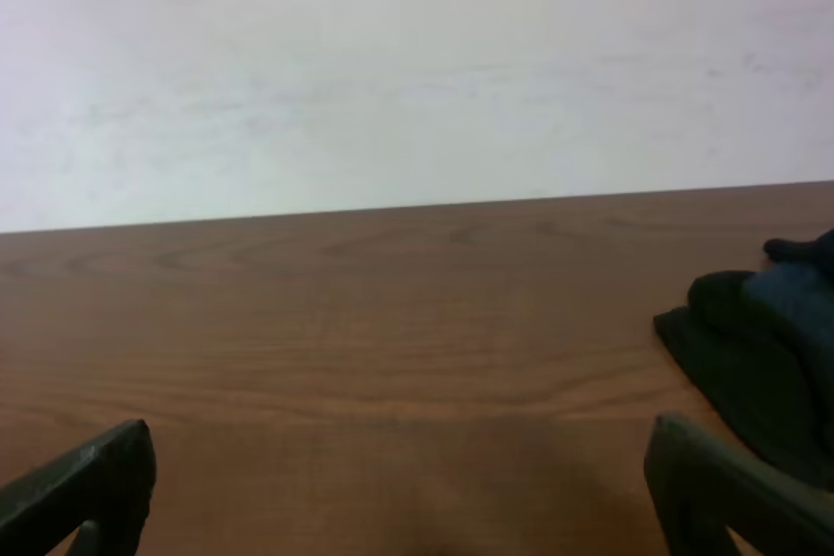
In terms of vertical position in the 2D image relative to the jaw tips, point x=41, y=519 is further down.
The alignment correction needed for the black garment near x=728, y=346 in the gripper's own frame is 22cm right and 11cm down.
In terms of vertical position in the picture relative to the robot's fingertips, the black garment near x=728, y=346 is further up.
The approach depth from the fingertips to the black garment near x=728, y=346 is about 21cm.
